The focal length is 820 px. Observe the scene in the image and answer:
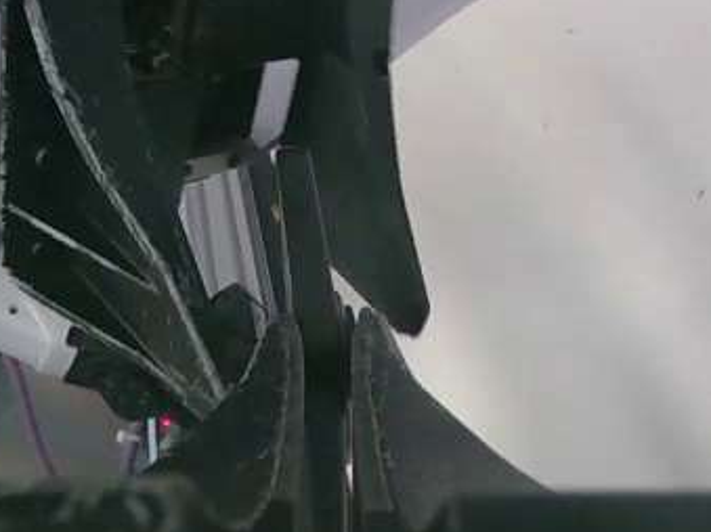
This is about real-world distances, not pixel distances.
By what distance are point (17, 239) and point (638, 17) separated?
0.494m

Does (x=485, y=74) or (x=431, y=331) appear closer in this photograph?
(x=431, y=331)

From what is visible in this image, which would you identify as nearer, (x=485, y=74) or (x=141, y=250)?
(x=141, y=250)

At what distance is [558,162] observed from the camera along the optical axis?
0.550 meters

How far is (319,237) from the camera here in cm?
16.1

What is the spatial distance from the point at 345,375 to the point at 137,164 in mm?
83

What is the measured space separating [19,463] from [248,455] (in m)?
0.729

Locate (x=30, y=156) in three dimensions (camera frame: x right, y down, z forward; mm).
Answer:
(-81, -28, 201)

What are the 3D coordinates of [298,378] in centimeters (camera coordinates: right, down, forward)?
(-0.8, 1.5, 11.1)

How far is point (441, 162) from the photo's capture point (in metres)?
0.615

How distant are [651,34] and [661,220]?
155 millimetres

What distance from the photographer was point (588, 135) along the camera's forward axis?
54.7cm

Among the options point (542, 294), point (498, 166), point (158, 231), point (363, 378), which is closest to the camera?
point (363, 378)

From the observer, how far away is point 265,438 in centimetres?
9.0

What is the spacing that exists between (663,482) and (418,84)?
0.384 m

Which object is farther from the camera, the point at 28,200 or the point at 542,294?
the point at 542,294

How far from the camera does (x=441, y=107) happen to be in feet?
2.118

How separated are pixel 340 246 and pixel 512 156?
0.352 m

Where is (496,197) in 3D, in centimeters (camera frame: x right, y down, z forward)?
(9.7, -4.7, 56.6)

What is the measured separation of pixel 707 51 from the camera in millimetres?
525

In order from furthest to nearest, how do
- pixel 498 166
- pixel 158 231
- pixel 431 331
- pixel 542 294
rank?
pixel 498 166
pixel 431 331
pixel 542 294
pixel 158 231

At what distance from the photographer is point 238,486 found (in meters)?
0.076

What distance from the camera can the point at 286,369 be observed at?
114mm
